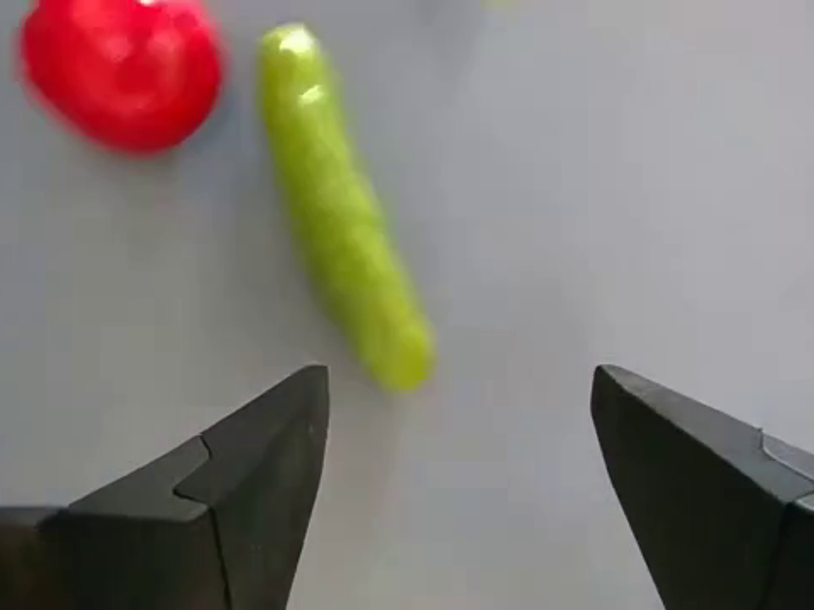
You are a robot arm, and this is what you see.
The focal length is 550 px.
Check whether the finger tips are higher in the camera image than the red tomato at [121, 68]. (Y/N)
N.
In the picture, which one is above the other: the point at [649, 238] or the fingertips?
The point at [649, 238] appears above the fingertips in the picture.
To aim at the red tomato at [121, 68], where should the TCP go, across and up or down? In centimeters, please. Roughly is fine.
For a straight-on approach to the red tomato at [121, 68], shift the end effector 12 cm to the left and 7 cm up.
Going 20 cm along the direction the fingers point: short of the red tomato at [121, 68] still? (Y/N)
N
